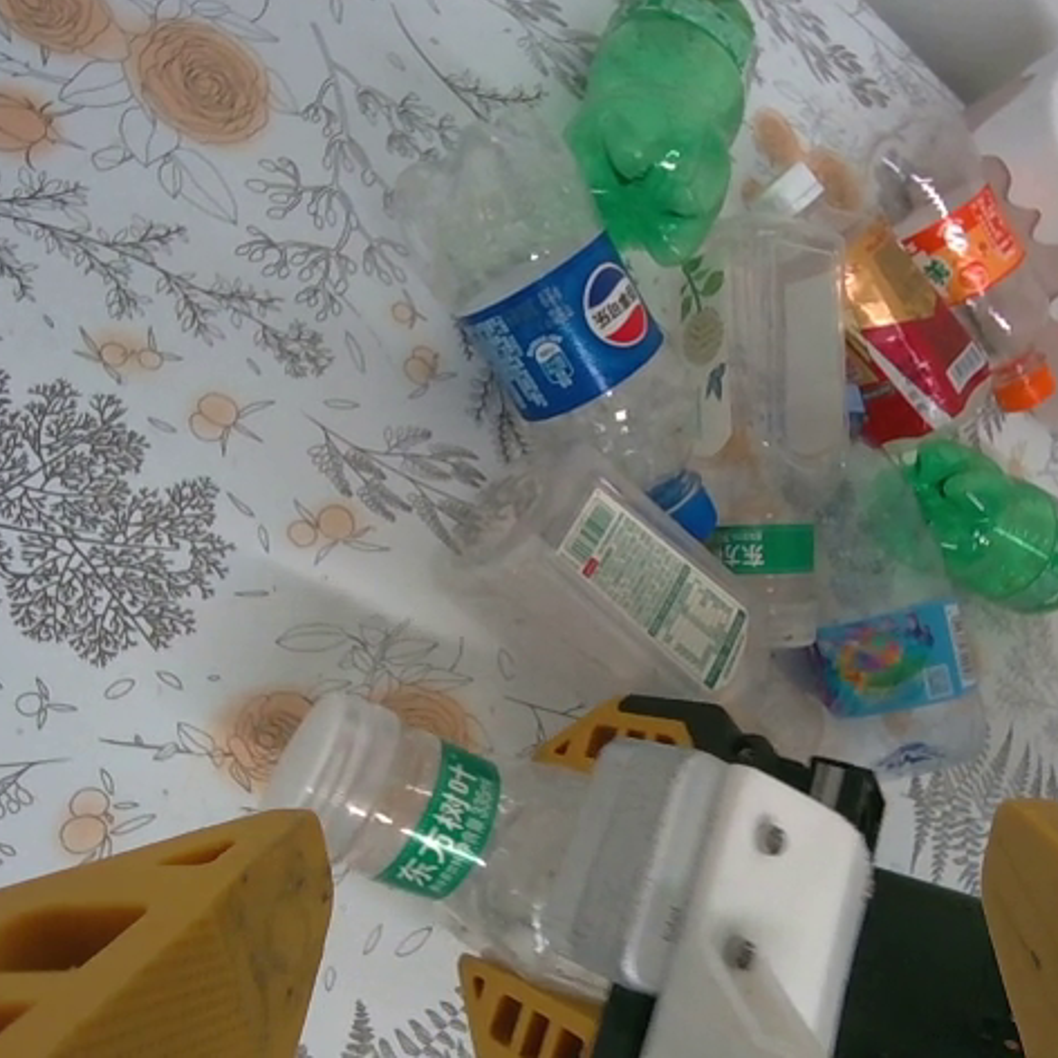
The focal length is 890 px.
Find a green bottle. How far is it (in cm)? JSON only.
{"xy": [1018, 548], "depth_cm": 40.3}
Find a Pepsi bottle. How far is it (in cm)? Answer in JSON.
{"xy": [500, 218], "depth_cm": 26.1}
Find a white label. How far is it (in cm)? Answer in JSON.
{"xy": [671, 599], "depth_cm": 27.7}
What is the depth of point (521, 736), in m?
0.305
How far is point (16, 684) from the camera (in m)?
0.225
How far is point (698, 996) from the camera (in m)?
0.145
